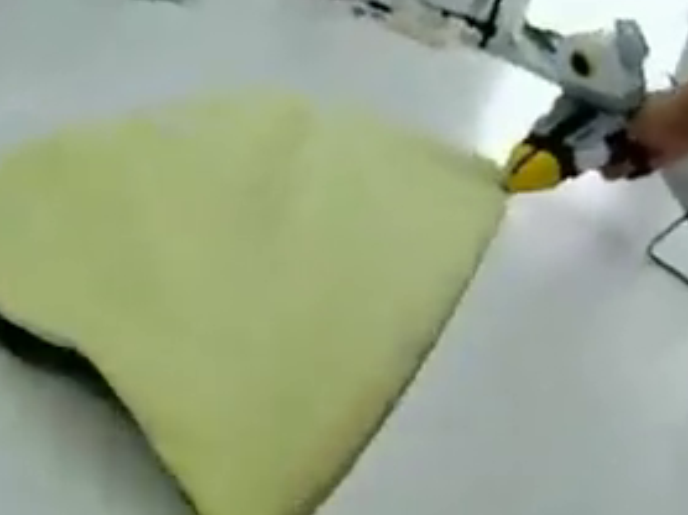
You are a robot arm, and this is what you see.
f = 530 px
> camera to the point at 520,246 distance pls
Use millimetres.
338 mm
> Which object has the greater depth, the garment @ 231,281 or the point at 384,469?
The garment @ 231,281
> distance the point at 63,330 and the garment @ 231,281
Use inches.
2.5 in
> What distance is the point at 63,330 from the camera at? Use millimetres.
143 mm
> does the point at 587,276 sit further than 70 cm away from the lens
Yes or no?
No
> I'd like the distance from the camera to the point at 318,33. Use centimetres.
84.4 cm
